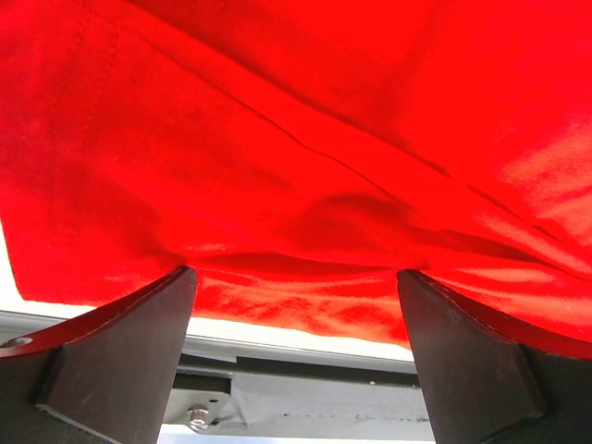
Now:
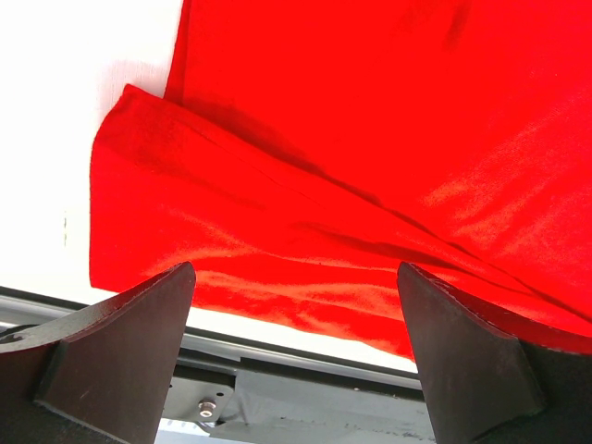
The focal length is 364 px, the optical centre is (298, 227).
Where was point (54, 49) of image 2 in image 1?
out of view
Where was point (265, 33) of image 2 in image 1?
out of view
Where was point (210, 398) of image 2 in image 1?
[201, 404]
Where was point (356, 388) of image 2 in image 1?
[371, 382]
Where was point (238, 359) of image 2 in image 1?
[233, 359]
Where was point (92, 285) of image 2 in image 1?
[25, 298]
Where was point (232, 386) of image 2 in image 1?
[227, 391]
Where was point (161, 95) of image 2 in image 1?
out of view
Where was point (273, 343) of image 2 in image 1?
[278, 345]
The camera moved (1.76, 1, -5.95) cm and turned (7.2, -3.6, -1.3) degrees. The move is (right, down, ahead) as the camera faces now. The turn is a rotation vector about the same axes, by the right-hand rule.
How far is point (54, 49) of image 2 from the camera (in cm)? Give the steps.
Match in image 1: out of view, so can't triangulate
Depth ≈ 13.1 cm
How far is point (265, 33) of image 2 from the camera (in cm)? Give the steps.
Match in image 1: out of view, so can't triangulate
Depth ≈ 12.3 cm
